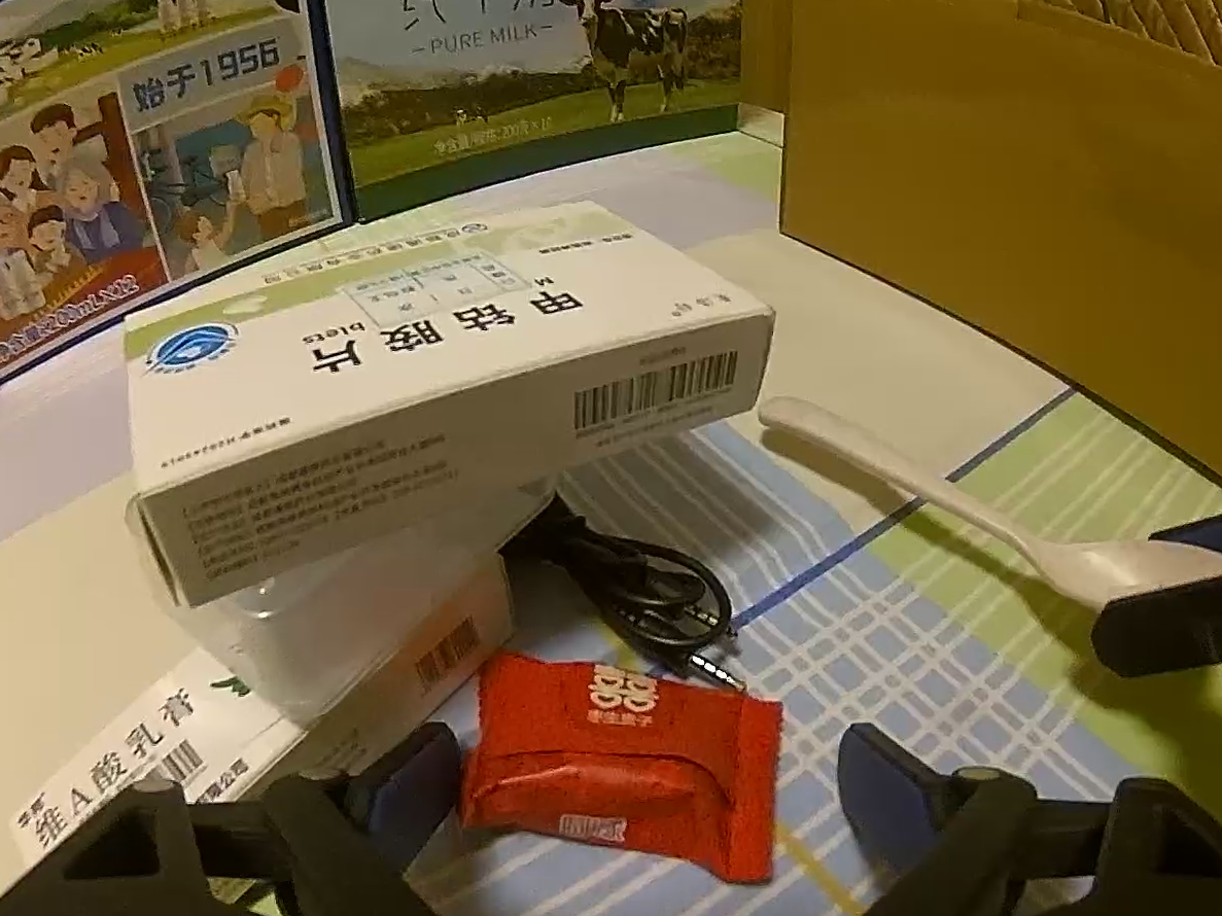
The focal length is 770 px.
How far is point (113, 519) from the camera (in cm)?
21.3
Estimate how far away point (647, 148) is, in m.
0.445
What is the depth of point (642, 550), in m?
0.188
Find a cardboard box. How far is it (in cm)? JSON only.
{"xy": [1151, 222], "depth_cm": 19.9}
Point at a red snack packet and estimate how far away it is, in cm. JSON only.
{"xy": [591, 752], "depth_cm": 14.3}
